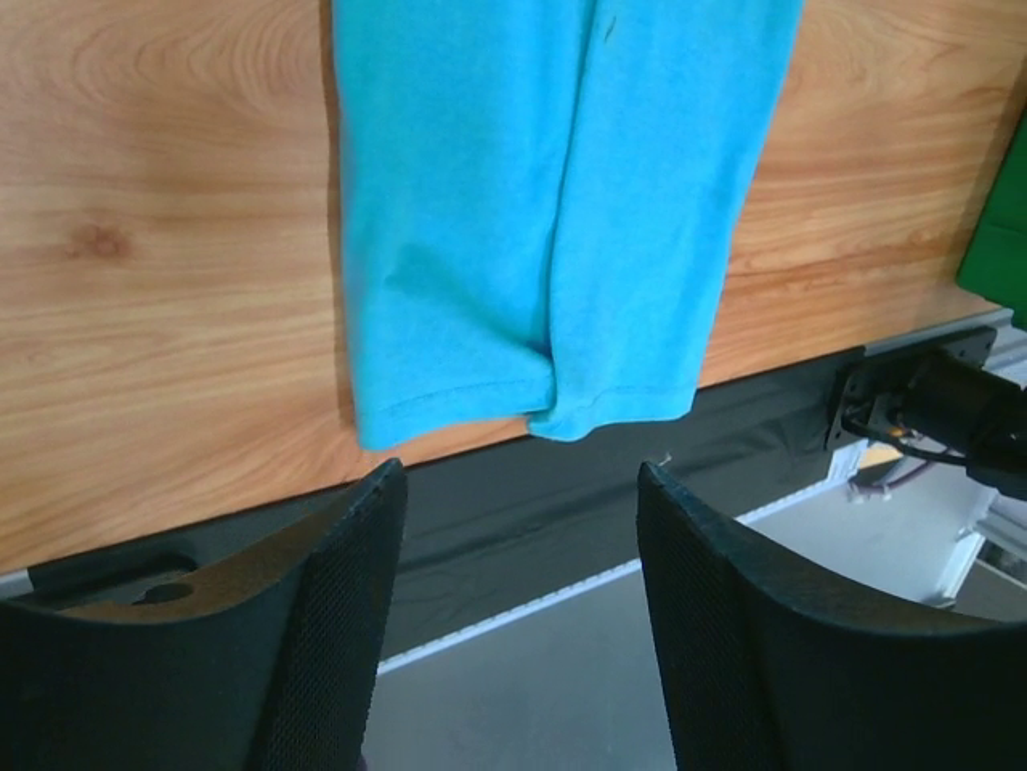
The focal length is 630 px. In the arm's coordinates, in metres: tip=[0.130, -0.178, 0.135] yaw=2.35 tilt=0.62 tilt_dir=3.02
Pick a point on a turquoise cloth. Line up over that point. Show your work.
Turquoise cloth: pixel (551, 156)
Spot straight below the gripper: (371, 316)
Offset right in the picture ~ 0.082 m
Offset up in the picture ~ 0.052 m
Picture right, in the arm's axes = (cos(yaw), sin(yaw)) = (cos(2.35), sin(2.35)) = (-0.703, 0.711)
Picture up, in the arm's axes = (-sin(yaw), cos(yaw)) = (-0.711, -0.703)
Move = offset right * picture right + offset up * picture up = 0.082 * (-0.703, 0.711) + 0.052 * (-0.711, -0.703) = (-0.095, 0.022) m
Target = tip + move = (0.130, -0.178) + (-0.095, 0.022) = (0.035, -0.156) m
Length of the move = sqrt((-0.095)**2 + 0.022**2) = 0.098 m
Already lined up (within 0.02 m)? 0.098 >= 0.02, so no
